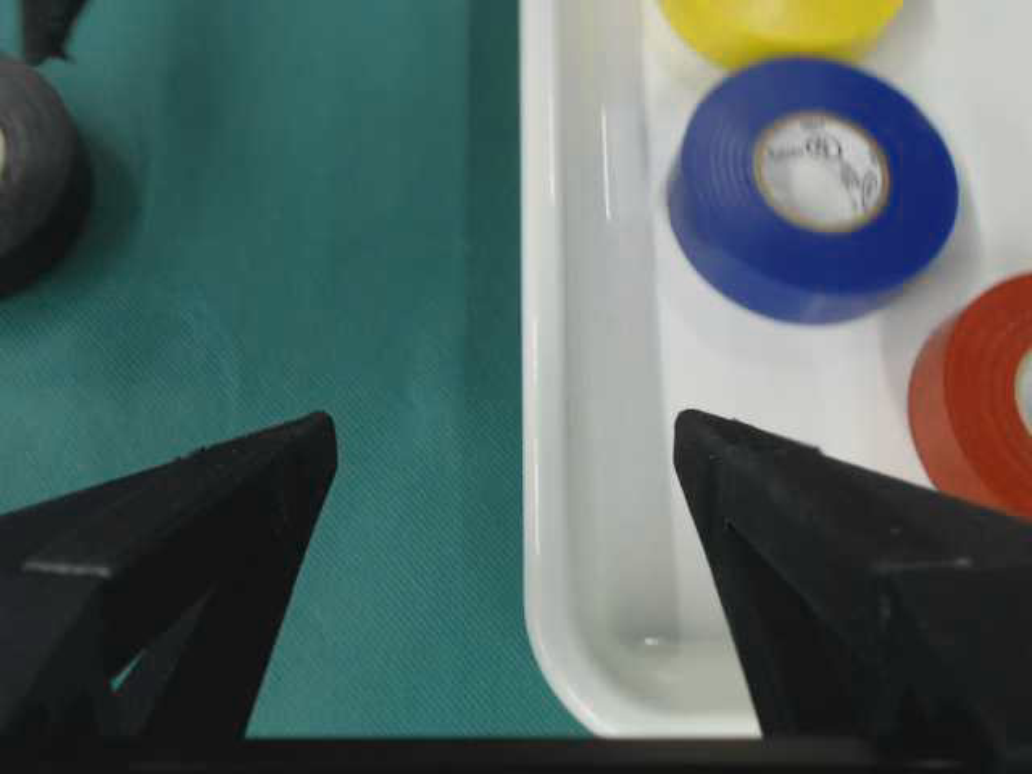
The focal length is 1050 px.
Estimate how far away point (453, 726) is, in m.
0.24
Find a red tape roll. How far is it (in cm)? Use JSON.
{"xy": [973, 370], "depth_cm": 25.8}
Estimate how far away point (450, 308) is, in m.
0.28
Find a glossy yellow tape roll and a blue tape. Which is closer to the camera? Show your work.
Glossy yellow tape roll: pixel (739, 33), depth ≈ 29.5 cm
Blue tape: pixel (794, 273), depth ≈ 26.4 cm
Depths: 26.4 < 29.5
Closer to the camera: blue tape
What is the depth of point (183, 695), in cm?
11.9
